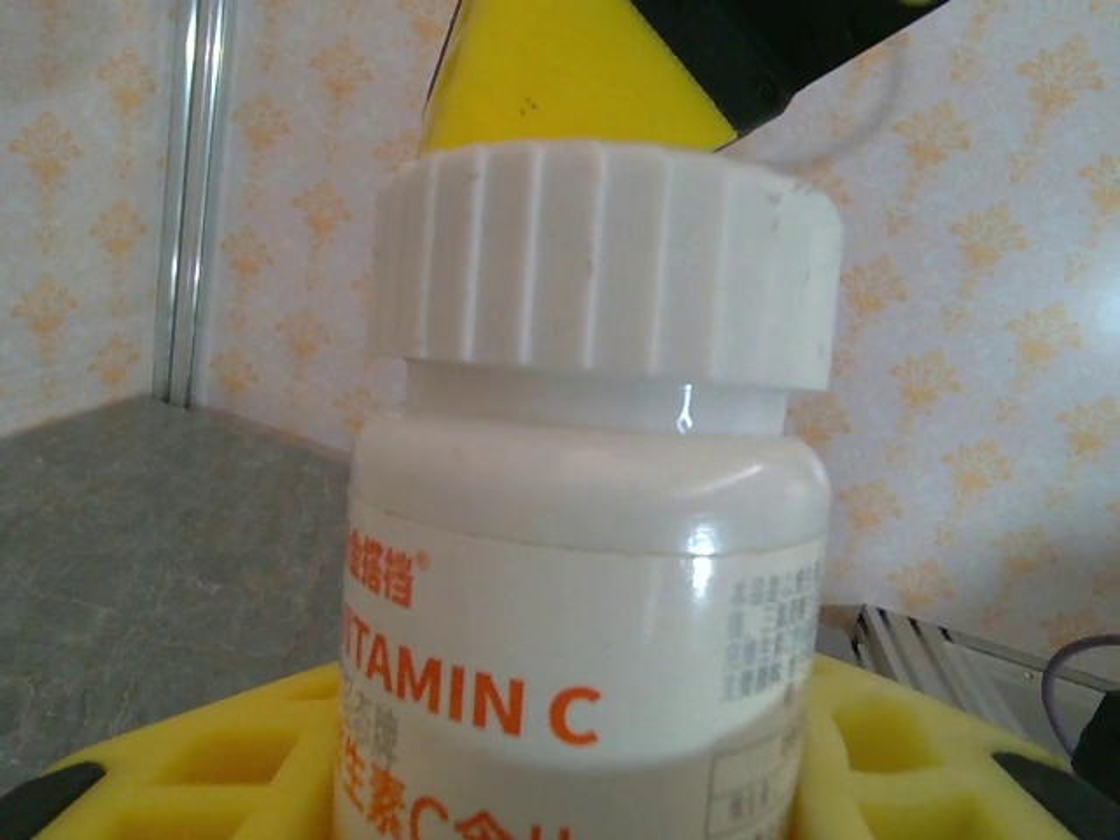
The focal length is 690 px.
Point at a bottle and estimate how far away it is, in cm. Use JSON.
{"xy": [588, 515], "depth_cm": 5.4}
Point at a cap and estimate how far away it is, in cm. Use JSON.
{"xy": [557, 258], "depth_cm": 5.5}
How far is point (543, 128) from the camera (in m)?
0.11
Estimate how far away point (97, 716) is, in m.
0.33
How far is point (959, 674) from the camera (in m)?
0.57
